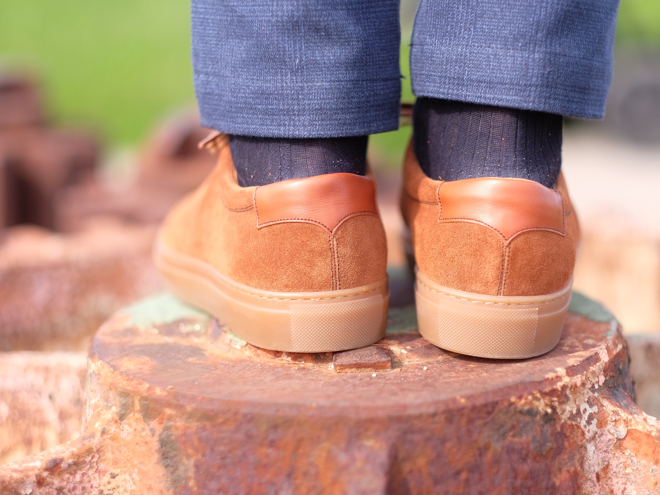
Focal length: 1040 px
[request] Between the gum rubber sole at pixel (278, 308) and the spot at pixel (323, 434), how far is it? Give it in centimetres.
[reply] 8.1 cm
[request] Between the shoe heel at pixel (490, 320) and the navy ribbed sock at pixel (486, 142), how far is it? Give it in centimetres.
[reply] 9.6 cm
[request] Between the tan suede sneaker at pixel (281, 259) and the spot at pixel (450, 240), how far is it? Give it in centimetres.
[reply] 8.9 cm
[request] Between the spot at pixel (140, 393) and the spot at pixel (142, 393), how far is it? Give it in centimetres.
[reply] 0.1 cm
[request] Need depth of the tan suede sneaker at pixel (281, 259) from the camera. Give it in centimetres.
[reply] 54.0 cm
